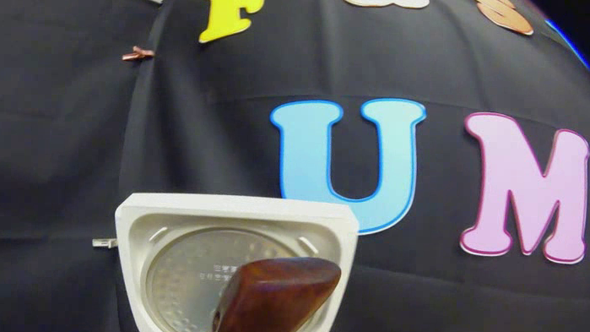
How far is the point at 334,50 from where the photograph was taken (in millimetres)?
578

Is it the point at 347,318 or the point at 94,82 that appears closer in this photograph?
the point at 347,318

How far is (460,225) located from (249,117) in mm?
524

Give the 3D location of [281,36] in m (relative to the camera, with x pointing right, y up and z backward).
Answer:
(-0.011, 0.370, -0.607)

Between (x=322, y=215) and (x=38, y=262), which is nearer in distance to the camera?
(x=322, y=215)

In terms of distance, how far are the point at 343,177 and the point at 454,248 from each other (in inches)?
11.16

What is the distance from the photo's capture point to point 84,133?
670 millimetres

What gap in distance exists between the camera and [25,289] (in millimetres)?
409

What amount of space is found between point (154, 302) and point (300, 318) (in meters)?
0.244

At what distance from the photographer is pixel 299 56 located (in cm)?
59.8

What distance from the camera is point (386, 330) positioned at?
450mm

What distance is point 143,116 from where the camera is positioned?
702 mm

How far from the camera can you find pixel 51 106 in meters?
0.580

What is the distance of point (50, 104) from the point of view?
57.4cm

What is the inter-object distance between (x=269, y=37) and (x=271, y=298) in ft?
2.252

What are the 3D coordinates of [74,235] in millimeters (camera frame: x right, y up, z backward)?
(-694, -223, -620)

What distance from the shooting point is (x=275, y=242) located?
230 mm

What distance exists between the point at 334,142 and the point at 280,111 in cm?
14.3

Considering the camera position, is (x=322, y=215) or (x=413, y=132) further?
(x=413, y=132)

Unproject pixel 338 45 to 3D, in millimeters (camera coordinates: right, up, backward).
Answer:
(118, 326, -577)

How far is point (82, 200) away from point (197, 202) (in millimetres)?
742
